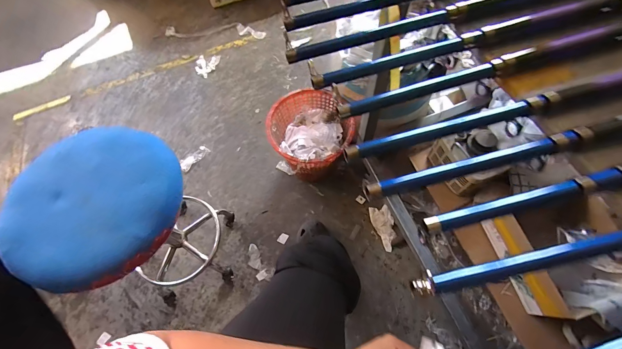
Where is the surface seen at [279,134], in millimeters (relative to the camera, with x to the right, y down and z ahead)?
(-115, -147, 1081)

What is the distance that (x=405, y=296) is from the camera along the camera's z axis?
0.969 m

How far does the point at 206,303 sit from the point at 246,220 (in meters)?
0.312

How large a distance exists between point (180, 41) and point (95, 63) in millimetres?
424

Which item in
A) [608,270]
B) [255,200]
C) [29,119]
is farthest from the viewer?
[29,119]

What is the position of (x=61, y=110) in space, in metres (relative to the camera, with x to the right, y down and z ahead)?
(-1.174, -0.300, 1.369)

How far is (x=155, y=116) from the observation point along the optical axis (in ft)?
4.385

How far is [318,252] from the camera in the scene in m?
0.511

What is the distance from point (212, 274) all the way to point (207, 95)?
0.807 meters

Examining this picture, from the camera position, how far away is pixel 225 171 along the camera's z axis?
1.203 metres

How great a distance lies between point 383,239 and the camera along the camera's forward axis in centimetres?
104.4

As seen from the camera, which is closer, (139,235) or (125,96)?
(139,235)

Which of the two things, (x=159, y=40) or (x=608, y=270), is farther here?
(x=159, y=40)

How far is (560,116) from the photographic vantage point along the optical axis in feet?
0.906

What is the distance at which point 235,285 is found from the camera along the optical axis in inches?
39.64

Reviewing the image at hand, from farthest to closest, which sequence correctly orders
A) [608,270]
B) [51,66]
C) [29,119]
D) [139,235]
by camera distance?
[51,66] → [29,119] → [608,270] → [139,235]

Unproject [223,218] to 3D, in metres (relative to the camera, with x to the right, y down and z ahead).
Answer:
(-0.319, 0.159, 1.056)

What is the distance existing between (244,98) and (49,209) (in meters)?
0.912

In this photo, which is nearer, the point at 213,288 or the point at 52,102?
the point at 213,288

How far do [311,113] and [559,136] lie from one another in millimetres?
872

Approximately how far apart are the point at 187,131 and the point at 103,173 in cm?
73.7

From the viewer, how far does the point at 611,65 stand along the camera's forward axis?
1.005 feet

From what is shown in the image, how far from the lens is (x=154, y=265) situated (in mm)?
1059
